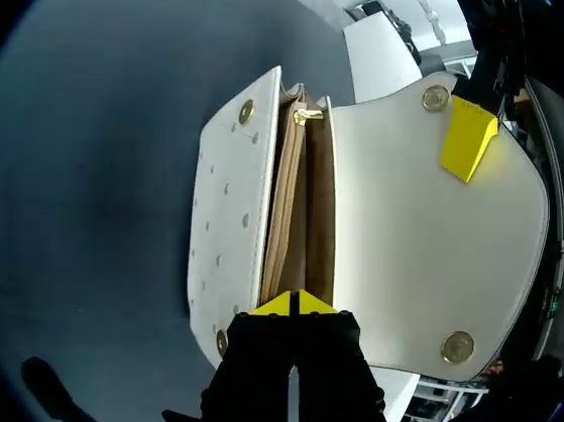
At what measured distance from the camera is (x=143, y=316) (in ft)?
0.491

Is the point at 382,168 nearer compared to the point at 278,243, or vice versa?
the point at 278,243

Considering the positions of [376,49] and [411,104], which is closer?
[411,104]

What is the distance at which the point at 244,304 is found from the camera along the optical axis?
4.07 inches

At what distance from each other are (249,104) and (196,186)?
0.093 metres

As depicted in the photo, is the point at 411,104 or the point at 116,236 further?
the point at 116,236

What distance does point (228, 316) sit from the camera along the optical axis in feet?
0.375

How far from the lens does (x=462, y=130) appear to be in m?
0.073

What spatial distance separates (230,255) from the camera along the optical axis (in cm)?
11.8

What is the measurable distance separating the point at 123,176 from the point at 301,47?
0.362m

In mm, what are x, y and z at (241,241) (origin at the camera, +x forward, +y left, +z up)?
(111, 21, -16)

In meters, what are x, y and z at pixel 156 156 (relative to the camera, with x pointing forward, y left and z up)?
(0.169, 0.117, 0.050)

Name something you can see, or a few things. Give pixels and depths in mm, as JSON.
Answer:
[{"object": "bag", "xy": [424, 224], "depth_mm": 107}]

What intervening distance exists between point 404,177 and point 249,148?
9.7 cm

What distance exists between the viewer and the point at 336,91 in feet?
1.224

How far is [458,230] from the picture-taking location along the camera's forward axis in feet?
0.290

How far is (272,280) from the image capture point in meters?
0.104

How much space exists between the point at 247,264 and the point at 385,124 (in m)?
0.128
